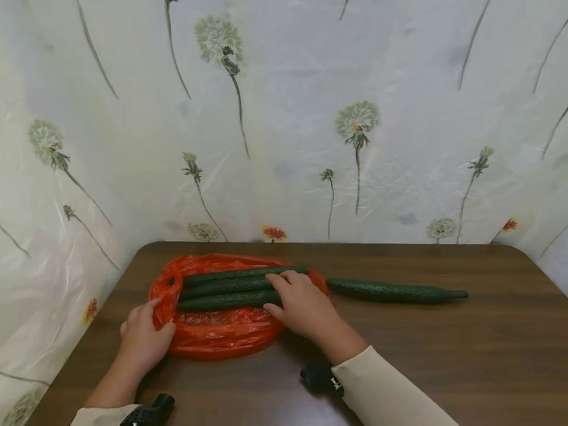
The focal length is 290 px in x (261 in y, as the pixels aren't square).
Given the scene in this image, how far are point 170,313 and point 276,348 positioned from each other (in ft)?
0.726

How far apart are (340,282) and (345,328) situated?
0.178 meters

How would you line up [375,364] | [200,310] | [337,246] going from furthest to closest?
[337,246] → [200,310] → [375,364]

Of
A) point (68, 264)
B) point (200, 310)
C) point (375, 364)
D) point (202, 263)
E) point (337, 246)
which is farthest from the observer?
point (337, 246)

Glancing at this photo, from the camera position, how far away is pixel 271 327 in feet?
1.801

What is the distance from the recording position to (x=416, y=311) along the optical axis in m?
0.595

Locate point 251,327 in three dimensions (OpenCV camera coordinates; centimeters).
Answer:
(-6.1, 23.4, 54.0)

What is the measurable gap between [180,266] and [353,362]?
41.0 centimetres

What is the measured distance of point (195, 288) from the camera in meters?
0.626

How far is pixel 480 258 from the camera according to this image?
73.7 cm

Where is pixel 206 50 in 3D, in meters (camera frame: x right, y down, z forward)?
(-0.127, -0.294, 0.481)

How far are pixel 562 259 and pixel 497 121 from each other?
376mm

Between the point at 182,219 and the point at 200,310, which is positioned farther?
the point at 182,219

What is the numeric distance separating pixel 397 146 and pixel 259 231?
0.392 meters

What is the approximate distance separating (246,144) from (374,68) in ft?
0.930

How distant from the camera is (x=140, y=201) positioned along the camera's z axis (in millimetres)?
661

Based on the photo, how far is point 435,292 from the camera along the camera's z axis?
605 millimetres

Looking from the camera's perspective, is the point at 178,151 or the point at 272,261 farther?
the point at 272,261

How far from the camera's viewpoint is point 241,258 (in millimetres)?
692

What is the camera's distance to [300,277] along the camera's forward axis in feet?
1.788

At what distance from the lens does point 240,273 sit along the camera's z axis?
64.3 centimetres

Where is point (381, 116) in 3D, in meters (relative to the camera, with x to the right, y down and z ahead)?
(0.186, -0.204, 0.553)
